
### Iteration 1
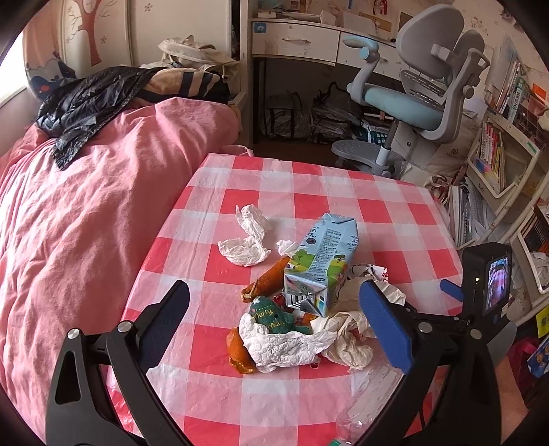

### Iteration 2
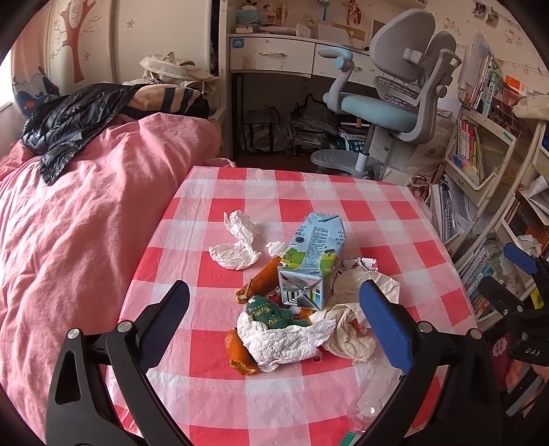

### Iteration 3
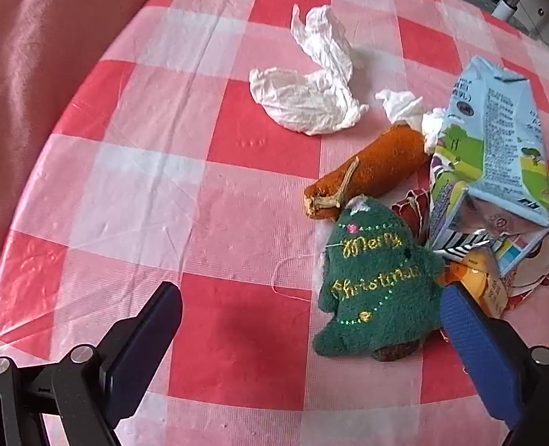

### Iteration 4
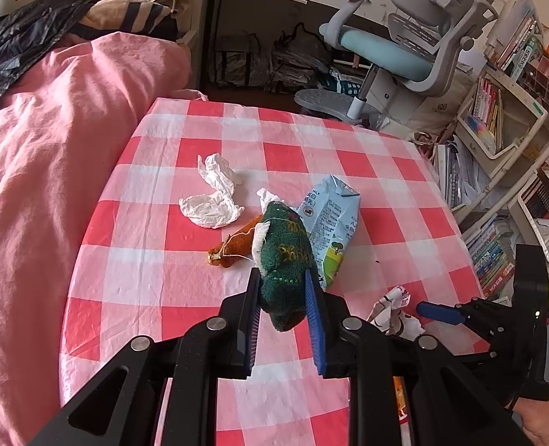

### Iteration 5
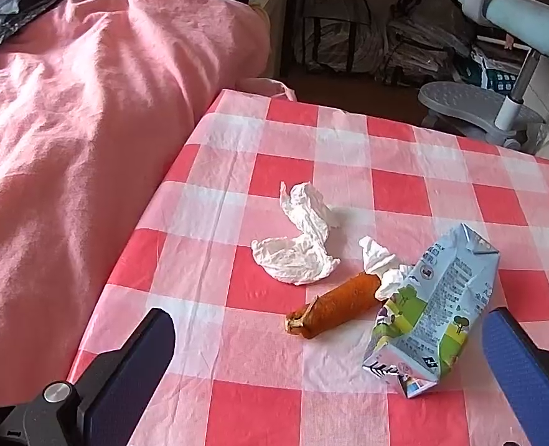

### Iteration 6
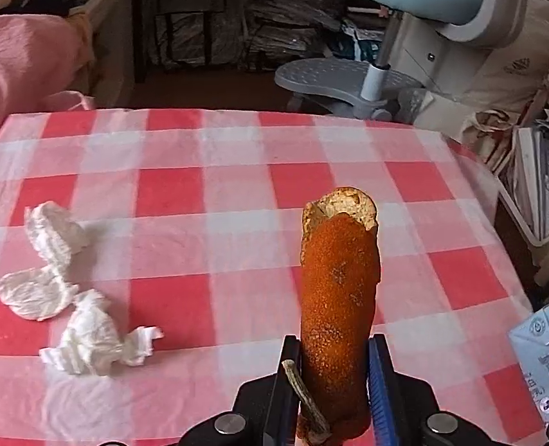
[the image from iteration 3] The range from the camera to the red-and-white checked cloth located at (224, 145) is 15.7 cm.
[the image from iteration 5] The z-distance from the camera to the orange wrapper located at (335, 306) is 24.7 cm.
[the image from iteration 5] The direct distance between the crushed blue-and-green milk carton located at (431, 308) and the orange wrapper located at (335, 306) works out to 6.4 cm.
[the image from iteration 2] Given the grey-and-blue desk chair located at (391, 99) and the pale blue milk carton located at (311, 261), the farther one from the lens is the grey-and-blue desk chair.
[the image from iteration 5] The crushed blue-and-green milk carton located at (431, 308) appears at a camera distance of 22.9 cm.
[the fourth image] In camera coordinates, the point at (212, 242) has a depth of 23.3 cm.
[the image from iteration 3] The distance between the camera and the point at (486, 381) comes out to 6.9 cm.
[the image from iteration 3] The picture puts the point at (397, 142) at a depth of 15.1 cm.
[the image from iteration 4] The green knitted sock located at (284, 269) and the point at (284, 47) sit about 143.7 cm from each other.
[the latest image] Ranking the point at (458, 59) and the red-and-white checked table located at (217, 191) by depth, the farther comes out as the point at (458, 59).
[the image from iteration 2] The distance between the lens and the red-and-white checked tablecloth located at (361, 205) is 35.7 cm.
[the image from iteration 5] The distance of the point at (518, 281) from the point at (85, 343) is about 34.4 cm.
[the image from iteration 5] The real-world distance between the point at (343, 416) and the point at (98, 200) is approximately 23.6 cm.
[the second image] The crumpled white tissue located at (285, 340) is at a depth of 16.5 cm.
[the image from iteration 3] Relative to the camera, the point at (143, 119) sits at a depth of 15.4 cm.
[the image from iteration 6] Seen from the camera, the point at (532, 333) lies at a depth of 17.0 cm.
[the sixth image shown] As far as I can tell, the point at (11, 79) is 37.5 cm from the camera.
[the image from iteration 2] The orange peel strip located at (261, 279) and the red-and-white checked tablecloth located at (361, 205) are 23.3 cm apart.
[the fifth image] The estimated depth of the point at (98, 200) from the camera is 28.3 cm.
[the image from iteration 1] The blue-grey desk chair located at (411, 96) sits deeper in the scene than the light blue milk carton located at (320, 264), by 27.2 cm.
